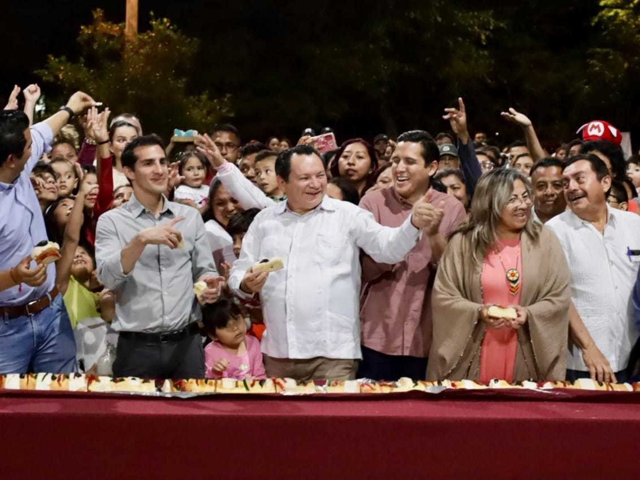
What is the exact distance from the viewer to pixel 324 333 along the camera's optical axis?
29.9 feet

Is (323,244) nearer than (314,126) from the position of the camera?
Yes

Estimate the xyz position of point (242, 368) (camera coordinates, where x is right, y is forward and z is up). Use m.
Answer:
(-0.40, 10.54, -0.67)

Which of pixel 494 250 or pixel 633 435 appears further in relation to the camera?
pixel 494 250

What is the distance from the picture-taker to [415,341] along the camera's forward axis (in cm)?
957

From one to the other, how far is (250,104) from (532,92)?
20.5 feet

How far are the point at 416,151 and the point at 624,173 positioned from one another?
370 cm

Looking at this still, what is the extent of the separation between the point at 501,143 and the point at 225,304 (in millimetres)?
30641

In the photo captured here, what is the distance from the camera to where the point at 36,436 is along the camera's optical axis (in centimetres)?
675

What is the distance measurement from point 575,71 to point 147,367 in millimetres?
31260

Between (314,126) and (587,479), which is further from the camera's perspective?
(314,126)

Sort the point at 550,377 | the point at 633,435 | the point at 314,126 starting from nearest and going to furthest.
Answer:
1. the point at 633,435
2. the point at 550,377
3. the point at 314,126

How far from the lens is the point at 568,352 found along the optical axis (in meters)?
9.74

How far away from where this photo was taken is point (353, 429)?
6774 millimetres

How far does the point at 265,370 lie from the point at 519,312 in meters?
1.65

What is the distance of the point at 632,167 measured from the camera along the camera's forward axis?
18771mm

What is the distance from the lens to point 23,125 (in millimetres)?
8795

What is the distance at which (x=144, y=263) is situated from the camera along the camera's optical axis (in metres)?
9.40

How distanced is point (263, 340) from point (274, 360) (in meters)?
0.18

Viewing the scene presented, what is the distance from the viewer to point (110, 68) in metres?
26.3

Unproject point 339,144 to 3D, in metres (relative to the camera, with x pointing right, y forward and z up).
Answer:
(0.40, 42.03, 1.99)

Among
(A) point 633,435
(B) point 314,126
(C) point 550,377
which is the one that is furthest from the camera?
(B) point 314,126

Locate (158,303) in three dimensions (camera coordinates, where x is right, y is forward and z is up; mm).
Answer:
(-747, 9366, -294)
